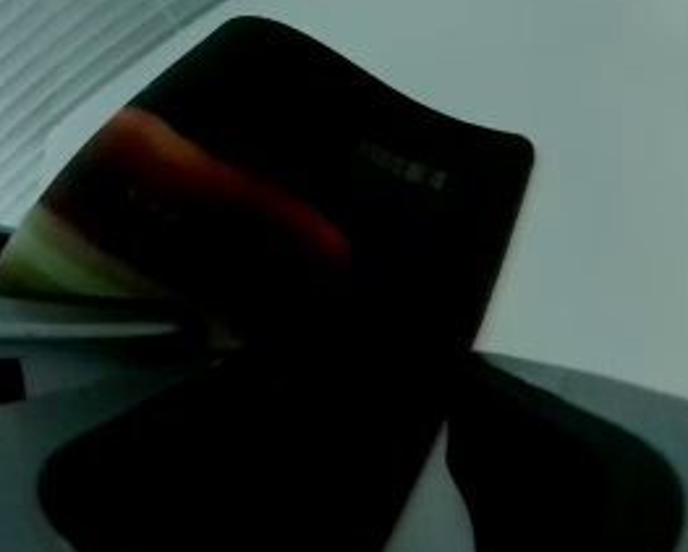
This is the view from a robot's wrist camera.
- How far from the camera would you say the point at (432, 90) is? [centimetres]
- Its depth is about 17.0 cm.
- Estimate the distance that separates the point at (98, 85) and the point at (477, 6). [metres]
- Best guess: 0.429 m.
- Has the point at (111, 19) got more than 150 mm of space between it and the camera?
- Yes
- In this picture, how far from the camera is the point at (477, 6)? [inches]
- It's about 7.3 in away.
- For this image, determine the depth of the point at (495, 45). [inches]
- Maybe 6.6 in.
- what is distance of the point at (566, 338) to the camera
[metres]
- I'd estimate 0.110 m.
